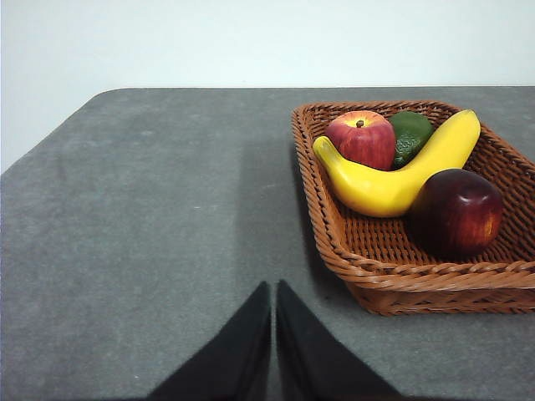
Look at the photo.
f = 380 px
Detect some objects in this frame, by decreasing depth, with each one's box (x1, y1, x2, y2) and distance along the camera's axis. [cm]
- green avocado: [389, 110, 434, 170], 38.2 cm
- dark red apple: [325, 110, 396, 170], 33.8 cm
- yellow banana: [313, 109, 481, 217], 30.6 cm
- brown wicker basket: [292, 100, 535, 315], 29.3 cm
- dark red apple: [408, 169, 503, 258], 26.7 cm

